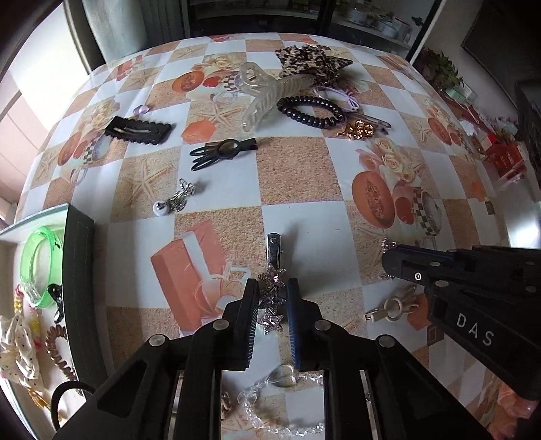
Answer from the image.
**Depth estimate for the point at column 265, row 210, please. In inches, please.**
~5.7 inches

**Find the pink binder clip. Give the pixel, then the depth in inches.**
I can't tell, because I don't see any pink binder clip.

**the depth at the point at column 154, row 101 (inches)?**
~7.0 inches

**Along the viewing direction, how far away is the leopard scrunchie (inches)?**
~5.6 inches

